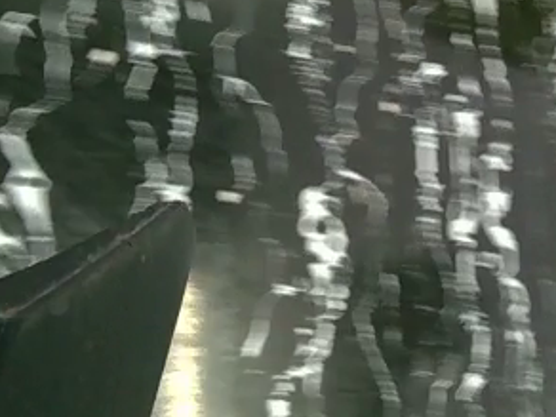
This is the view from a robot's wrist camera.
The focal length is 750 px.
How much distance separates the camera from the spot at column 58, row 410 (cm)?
10.4 cm
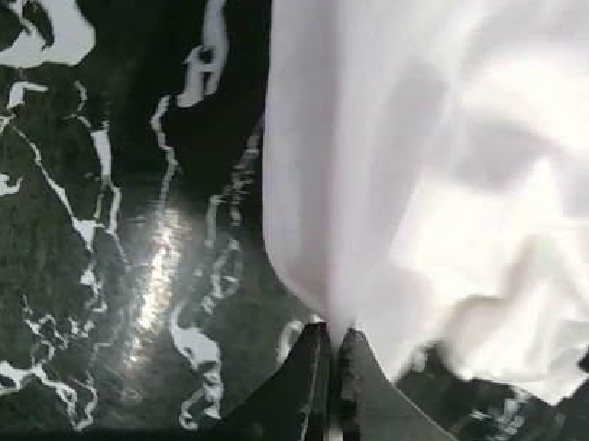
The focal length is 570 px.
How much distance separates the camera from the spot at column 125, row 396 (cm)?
24.9 cm
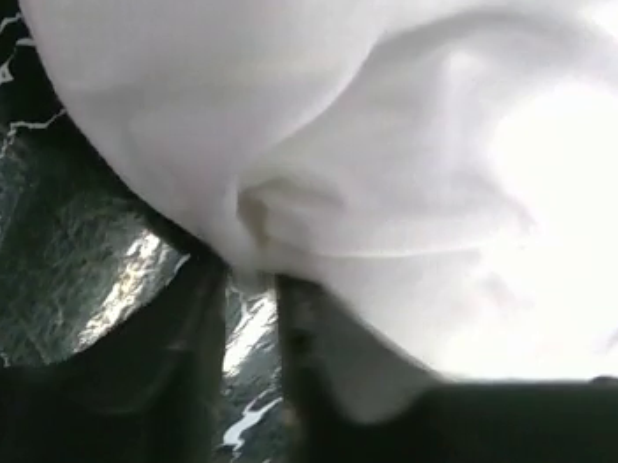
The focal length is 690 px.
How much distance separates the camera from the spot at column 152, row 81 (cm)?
10.9 cm
